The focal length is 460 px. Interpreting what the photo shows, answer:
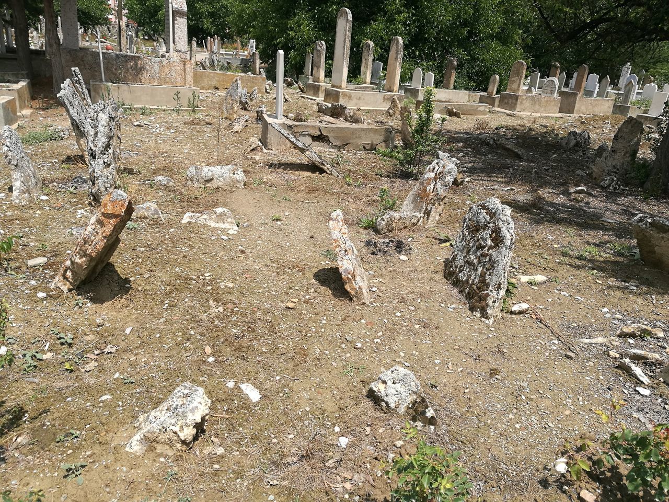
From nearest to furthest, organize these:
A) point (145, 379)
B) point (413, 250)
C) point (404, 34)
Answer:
point (145, 379) < point (413, 250) < point (404, 34)

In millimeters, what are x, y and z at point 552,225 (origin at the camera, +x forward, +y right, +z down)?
(6910, 3247, -385)

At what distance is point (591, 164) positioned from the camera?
33.0 ft

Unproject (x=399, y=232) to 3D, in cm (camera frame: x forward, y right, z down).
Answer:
(619, 86, -25)

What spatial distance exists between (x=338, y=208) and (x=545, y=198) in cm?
387

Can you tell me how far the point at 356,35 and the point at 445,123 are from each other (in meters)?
7.76

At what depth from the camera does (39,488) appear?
2.50 m

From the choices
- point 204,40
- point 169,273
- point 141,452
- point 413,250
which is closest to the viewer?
point 141,452

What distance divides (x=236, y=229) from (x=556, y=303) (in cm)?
377

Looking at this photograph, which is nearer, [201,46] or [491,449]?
[491,449]

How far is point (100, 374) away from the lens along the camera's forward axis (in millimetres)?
3375

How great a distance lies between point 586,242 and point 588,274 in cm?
110

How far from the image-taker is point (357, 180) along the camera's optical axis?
333 inches

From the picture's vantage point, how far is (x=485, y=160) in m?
10.7

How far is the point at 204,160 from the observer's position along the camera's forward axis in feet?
28.6

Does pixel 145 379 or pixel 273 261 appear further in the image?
pixel 273 261

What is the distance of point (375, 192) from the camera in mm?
7859

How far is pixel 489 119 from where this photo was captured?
52.4 feet

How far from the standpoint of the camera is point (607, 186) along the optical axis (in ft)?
29.7

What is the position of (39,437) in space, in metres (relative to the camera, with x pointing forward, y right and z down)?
(2.83, -1.80, 1.14)

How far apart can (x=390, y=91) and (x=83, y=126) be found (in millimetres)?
12400

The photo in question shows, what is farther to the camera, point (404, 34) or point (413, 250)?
point (404, 34)

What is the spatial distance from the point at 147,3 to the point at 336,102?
3254 centimetres
